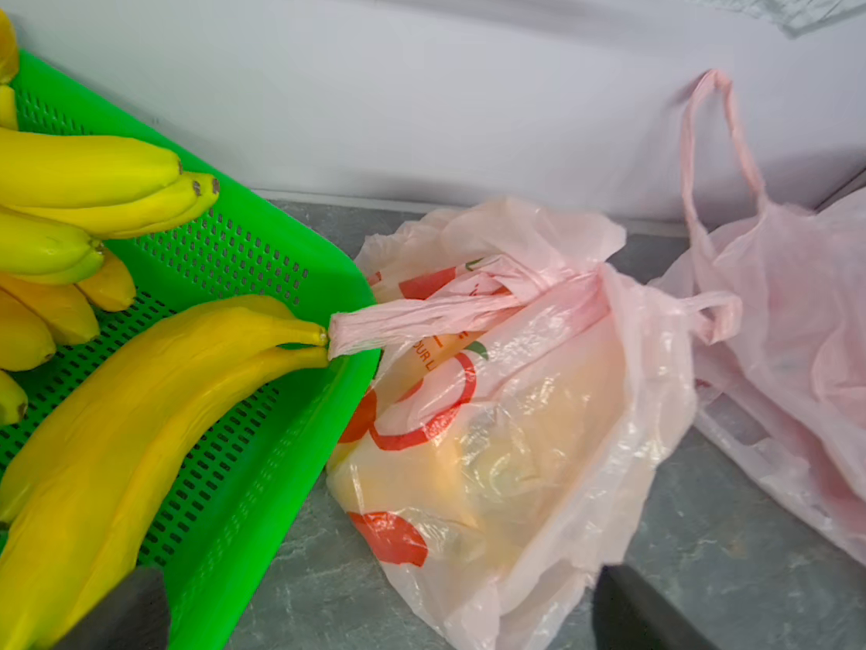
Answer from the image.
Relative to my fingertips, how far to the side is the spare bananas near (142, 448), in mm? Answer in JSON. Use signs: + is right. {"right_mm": -118}
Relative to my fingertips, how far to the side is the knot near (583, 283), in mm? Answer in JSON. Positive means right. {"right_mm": 120}
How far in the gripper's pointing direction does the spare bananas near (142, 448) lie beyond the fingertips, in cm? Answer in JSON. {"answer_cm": 15.0}
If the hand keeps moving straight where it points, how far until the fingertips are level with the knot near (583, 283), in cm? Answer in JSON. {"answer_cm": 20.0}
